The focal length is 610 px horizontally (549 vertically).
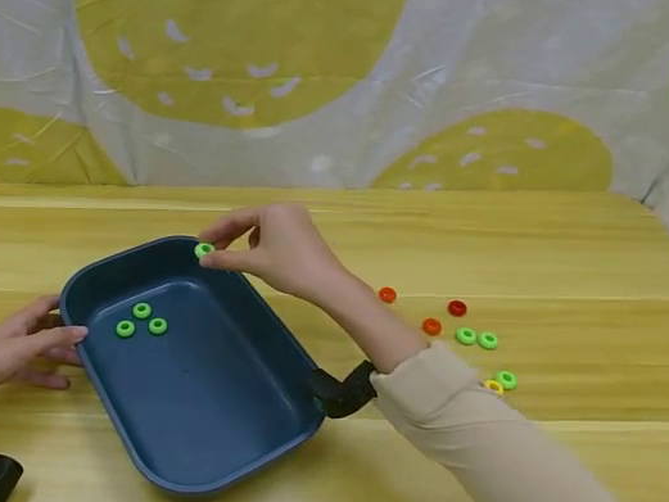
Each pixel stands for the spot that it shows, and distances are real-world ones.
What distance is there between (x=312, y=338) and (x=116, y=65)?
35.5 centimetres

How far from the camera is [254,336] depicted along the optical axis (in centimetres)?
59.0

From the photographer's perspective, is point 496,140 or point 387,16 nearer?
point 387,16

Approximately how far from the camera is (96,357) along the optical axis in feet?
1.809

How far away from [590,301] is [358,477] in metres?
0.331

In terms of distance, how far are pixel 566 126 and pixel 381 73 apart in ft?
0.776

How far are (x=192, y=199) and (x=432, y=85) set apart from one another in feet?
1.035

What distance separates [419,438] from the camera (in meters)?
0.430

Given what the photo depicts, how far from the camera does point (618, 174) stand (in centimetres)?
81.2

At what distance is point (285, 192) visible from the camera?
2.508 feet

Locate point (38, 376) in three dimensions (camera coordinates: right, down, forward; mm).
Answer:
(-262, 128, 524)

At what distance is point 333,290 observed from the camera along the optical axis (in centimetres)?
43.3

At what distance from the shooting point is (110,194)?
707mm

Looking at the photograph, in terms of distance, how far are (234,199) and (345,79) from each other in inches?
8.52

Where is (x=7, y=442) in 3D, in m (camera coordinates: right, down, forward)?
(-0.266, 0.177, 0.482)

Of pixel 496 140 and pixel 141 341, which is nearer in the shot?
pixel 141 341

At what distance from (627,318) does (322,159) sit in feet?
1.175

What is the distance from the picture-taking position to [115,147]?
2.199ft

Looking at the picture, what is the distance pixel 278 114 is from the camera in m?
0.665

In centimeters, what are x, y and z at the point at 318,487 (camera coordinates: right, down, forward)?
(-1.6, 20.8, 52.8)
